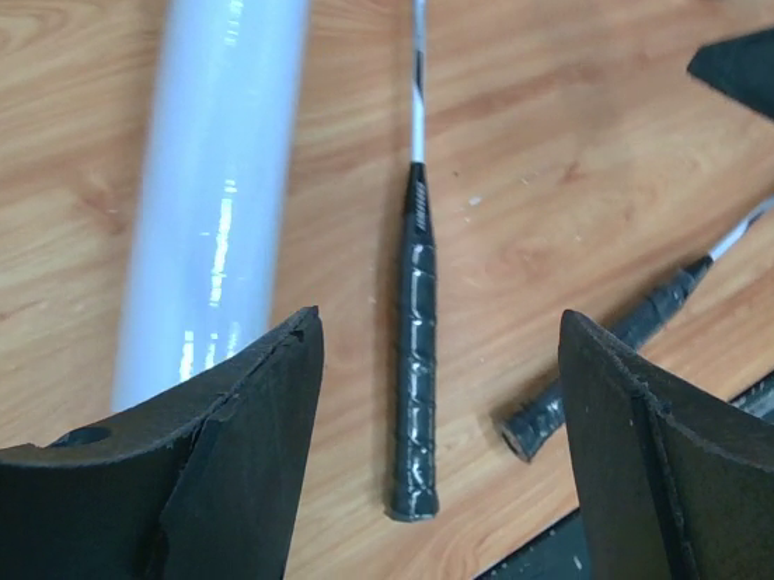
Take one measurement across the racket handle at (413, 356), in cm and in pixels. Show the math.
Real size ~ 19.8 cm
Edge pixels: (413, 164), (413, 520)
Apparent size = 520 - 164 = 356 px
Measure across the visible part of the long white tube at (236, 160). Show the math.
Real size ~ 6.3 cm
Edge pixels: (147, 148), (287, 168)
Apparent size = sqrt((287 - 147)**2 + (168 - 148)**2) = 141 px
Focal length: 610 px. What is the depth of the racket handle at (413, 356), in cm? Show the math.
Distance = focal length * real size / apparent size = 610 * 19.8 / 356 = 33.9 cm
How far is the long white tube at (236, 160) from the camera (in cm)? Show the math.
Distance = focal length * real size / apparent size = 610 * 6.3 / 141 = 27.3 cm
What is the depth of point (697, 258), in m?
0.448
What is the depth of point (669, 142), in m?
0.446
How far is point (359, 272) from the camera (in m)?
0.355
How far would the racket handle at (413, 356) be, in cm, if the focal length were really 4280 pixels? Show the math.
Distance = focal length * real size / apparent size = 4280 * 19.8 / 356 = 238.0 cm
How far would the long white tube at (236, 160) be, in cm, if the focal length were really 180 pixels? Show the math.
Distance = focal length * real size / apparent size = 180 * 6.3 / 141 = 8.0 cm
